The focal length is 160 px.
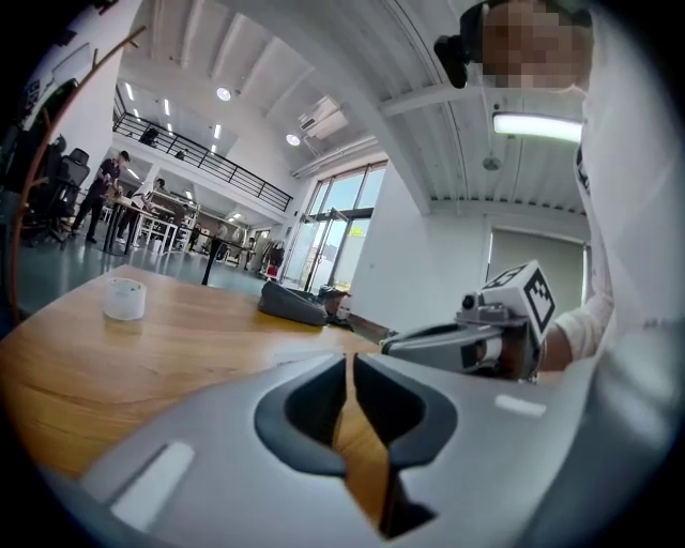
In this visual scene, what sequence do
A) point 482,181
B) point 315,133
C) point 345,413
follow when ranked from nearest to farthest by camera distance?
point 345,413, point 482,181, point 315,133

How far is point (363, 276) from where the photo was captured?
329.6 centimetres

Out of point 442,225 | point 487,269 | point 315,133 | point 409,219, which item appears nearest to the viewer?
point 487,269

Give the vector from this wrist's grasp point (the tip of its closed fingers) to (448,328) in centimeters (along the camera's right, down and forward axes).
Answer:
(11.9, 1.3, 6.3)

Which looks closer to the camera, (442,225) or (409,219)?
(442,225)

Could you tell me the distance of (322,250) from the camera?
4.008m

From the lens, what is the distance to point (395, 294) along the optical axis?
280.4cm

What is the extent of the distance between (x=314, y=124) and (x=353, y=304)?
15.996ft

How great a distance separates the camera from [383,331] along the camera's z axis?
107.56 inches

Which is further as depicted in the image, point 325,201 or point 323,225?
point 325,201

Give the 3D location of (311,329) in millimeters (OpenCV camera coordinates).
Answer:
(-136, 226, 640)

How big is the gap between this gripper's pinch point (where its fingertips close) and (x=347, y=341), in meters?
0.563

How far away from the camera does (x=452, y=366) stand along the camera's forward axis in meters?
0.111

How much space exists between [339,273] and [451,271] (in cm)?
257.5

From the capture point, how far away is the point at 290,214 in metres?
5.765

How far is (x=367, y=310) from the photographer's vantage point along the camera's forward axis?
10.006ft

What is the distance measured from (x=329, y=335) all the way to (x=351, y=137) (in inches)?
223.40

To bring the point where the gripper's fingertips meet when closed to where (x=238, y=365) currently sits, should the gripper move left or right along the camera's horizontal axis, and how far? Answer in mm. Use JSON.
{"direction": "left", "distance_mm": 221}

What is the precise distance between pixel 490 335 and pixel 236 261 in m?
6.449

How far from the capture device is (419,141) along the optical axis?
159.6 centimetres

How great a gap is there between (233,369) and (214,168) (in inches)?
257.47

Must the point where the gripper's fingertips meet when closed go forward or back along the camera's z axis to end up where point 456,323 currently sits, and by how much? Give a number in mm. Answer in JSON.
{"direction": "forward", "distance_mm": 65}

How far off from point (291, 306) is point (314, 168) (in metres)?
6.139

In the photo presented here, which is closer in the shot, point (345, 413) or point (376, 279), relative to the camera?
point (345, 413)

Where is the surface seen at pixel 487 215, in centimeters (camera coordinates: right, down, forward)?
(236.6, -97.8, 209.0)

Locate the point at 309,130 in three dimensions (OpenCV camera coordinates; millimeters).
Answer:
(-1063, -4373, 3878)

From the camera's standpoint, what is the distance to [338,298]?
131.18 inches
